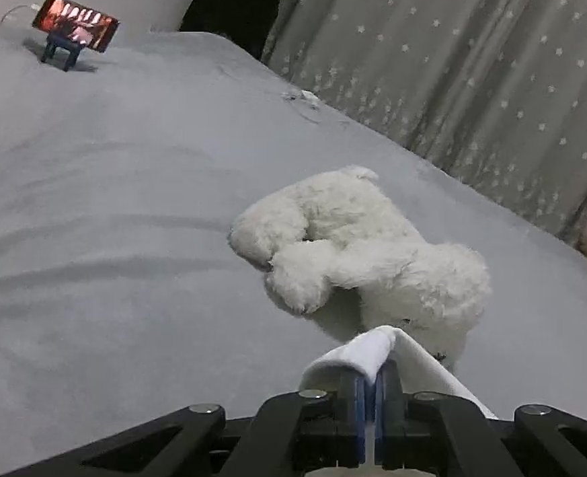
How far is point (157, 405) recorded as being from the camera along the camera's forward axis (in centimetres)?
30.9

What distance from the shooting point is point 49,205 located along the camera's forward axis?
44.4 cm

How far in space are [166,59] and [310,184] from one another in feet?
2.46

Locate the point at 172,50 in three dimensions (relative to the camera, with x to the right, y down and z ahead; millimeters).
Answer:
(-337, -501, 1253)

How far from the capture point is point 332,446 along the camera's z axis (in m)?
0.10

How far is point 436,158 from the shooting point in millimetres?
2298

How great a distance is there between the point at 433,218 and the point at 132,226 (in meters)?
0.63

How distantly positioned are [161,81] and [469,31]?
1.73 meters

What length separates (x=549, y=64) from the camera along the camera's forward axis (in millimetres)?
2029

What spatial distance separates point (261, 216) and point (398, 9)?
2.06 meters

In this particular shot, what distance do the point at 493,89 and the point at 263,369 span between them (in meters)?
2.15

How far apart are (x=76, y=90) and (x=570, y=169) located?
2176 mm

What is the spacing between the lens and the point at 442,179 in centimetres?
129.9

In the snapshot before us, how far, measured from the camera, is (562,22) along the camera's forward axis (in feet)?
6.36

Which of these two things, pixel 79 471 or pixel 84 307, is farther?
pixel 84 307

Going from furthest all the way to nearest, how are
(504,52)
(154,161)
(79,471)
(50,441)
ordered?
(504,52)
(154,161)
(50,441)
(79,471)

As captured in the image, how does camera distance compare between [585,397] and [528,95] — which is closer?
[585,397]

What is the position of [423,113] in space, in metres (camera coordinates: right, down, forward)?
(0.616, -0.610, 2.312)

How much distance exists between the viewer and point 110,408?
11.41 inches

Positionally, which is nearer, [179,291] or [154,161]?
[179,291]

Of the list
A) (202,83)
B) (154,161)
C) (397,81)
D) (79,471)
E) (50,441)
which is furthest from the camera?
(397,81)

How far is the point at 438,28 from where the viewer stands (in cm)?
217.0

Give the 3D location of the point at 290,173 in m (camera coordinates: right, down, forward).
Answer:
(-0.005, -0.104, 0.805)
